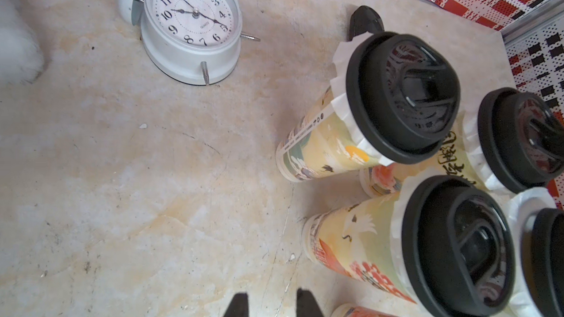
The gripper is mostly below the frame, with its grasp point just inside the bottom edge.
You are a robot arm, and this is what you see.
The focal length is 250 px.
what's the side-to-side gap from the fingers to the white alarm clock
(in cm) Reply in plain English. Close to 9.7 centimeters left.
For pointing straight at the white alarm clock, is the needed shift up or down in the camera frame? Reply in plain English. Up in the wrist-cam view.
The gripper must shift which way to line up with the black lid at 524,138, left or right? Reply in plain English. Right!
How big a vertical shift, in the gripper's own frame, aims the gripper at the black lid at 524,138 (cm)? Reply in plain English. You need 1.9 centimeters up.
How far is the black lid at 524,138 beyond where the jaws currently end, along the gripper axis (cm)? Reply in plain English. Looks like 11.9 centimeters.
In the direction the gripper is pointing, how far off is the white alarm clock (cm)? Reply in plain English. The white alarm clock is 25.5 centimeters ahead.
